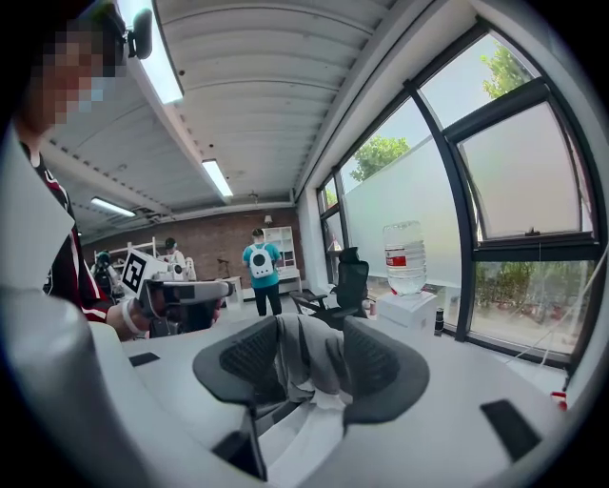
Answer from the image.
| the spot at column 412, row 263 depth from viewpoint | 0.7 m |
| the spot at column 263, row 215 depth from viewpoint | 4.2 m |
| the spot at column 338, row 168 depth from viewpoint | 2.4 m |
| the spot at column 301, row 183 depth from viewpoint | 3.4 m |
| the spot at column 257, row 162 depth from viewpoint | 2.5 m |
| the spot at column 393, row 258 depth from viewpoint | 0.8 m |
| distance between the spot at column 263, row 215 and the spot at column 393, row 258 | 4.0 m |
